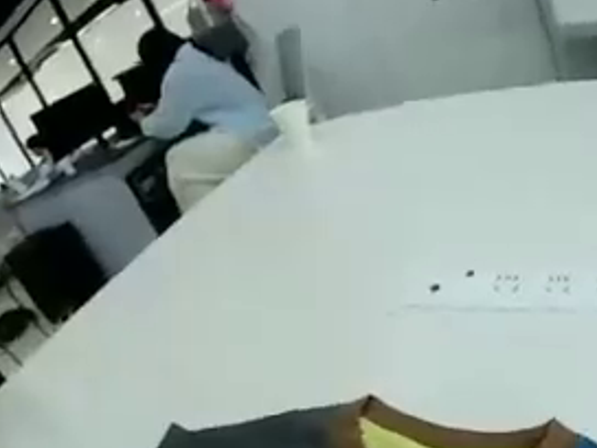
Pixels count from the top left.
Of the spot at pixel (7, 62) and the spot at pixel (297, 229), nearest the camera position is the spot at pixel (297, 229).
The estimated depth of the spot at pixel (497, 249) from the camera is 0.39 meters.
A string stretched from the spot at pixel (565, 413) to the spot at pixel (376, 20) would measure 2.45 meters.
The spot at pixel (376, 20) has a depth from the camera of 2.33 meters.
The direct distance between the spot at pixel (42, 73) and the spot at pixel (453, 1) works out to 4.07 meters.
The image puts the spot at pixel (42, 73) at a depth of 4.25 meters.
